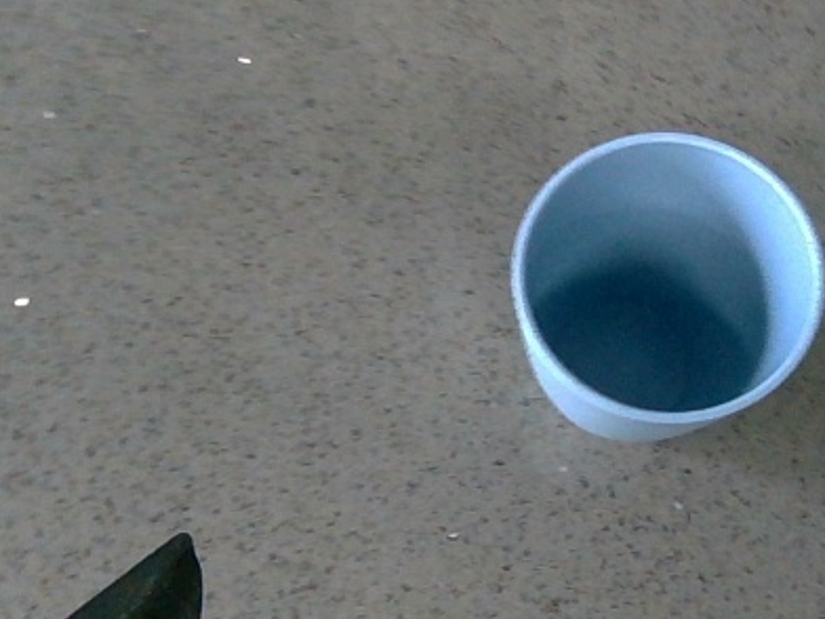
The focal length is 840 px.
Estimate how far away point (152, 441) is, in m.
0.32
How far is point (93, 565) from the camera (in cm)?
30.8
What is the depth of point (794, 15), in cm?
35.1
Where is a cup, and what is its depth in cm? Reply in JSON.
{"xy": [668, 262], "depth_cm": 28.1}
